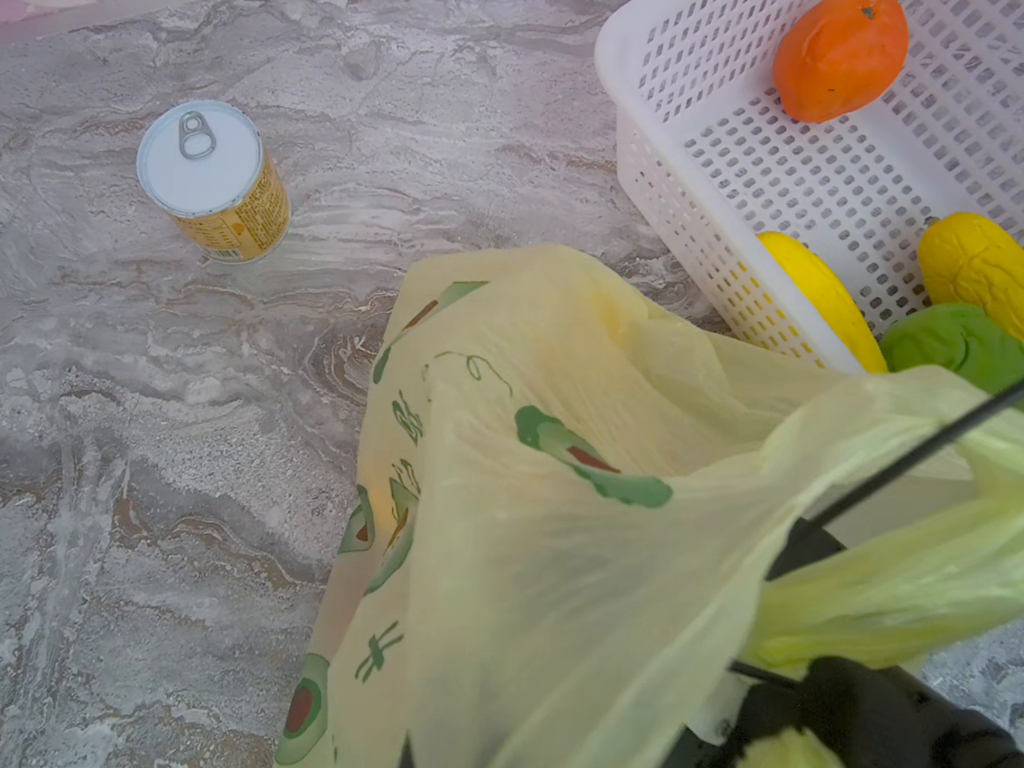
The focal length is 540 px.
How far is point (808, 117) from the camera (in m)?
0.38
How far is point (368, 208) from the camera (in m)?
0.39
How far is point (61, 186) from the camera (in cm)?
38.6
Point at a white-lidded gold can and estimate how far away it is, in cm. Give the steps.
Pixel: (208, 176)
Endpoints: (176, 221), (260, 138)
Apparent span = sqrt((260 - 176)^2 + (221 - 138)^2) = 118 px
Real span: about 6.9 cm
Depth = focal length * real span / apparent span = 540 * 6.9 / 118 = 31.6 cm
